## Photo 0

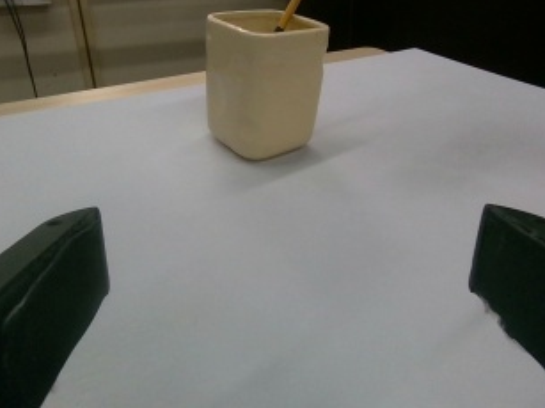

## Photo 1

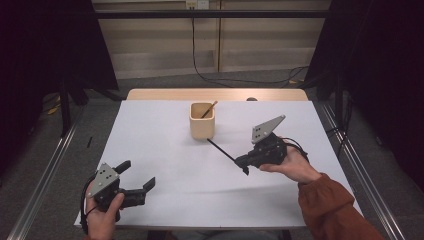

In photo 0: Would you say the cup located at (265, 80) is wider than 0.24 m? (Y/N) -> N
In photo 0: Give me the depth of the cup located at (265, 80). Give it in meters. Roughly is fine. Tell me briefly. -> Approximately 0.29 m.
